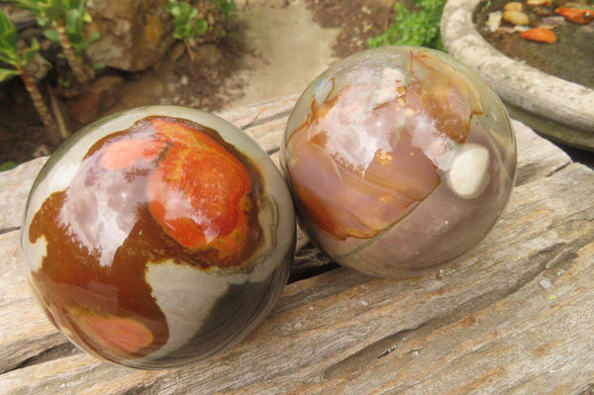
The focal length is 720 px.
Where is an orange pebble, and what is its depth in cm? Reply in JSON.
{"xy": [539, 35], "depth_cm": 67.7}
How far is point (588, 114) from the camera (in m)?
0.548
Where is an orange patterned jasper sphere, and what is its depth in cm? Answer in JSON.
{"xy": [158, 237], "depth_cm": 31.4}
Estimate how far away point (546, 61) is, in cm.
65.8
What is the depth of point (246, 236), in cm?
32.9
